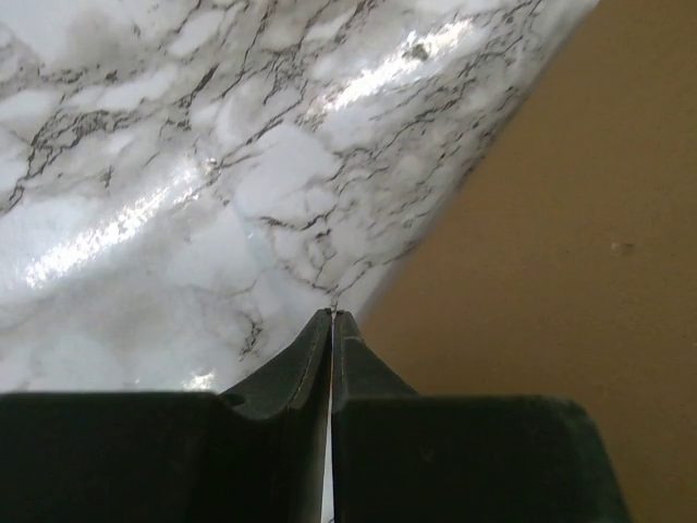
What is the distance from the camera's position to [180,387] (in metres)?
0.181

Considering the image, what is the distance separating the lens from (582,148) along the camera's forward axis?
5.25 inches

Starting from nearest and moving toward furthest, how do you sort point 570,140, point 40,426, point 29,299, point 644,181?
1. point 40,426
2. point 644,181
3. point 570,140
4. point 29,299

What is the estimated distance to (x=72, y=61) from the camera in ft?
0.495

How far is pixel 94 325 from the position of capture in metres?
0.169

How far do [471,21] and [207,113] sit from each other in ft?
0.373

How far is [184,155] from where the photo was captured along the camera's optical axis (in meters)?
0.164

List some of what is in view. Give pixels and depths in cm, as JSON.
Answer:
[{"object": "box", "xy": [566, 272], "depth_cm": 11.7}]

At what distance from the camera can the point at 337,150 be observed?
0.573 feet

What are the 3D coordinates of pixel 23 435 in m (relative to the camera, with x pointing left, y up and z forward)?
(0.025, -0.013, 0.032)

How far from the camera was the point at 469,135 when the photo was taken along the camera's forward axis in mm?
184

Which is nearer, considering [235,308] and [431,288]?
[431,288]

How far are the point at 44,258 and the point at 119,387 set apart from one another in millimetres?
59

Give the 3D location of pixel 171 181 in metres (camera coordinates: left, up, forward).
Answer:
(0.070, 0.033, 0.165)

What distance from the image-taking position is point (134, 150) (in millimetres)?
160

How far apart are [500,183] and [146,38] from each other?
0.140 meters

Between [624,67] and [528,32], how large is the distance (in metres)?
0.056

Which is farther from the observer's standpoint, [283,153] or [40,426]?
[283,153]
